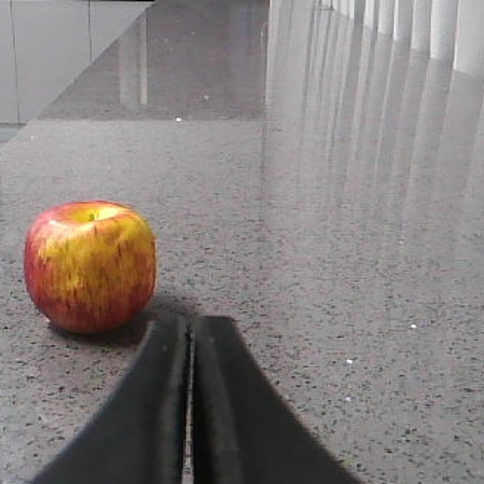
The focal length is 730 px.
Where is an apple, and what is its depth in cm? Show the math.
Location: (87, 248)
Endpoints: (24, 267), (155, 267)
Apparent size = 155 - 24 = 131 px
Actual size ≈ 7.0 cm
Distance = focal length × actual size / apparent size = 730 × 7.0 / 131 = 39.0 cm
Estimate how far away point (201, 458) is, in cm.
9.3
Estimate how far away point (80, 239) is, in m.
0.38
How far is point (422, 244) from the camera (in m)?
0.53
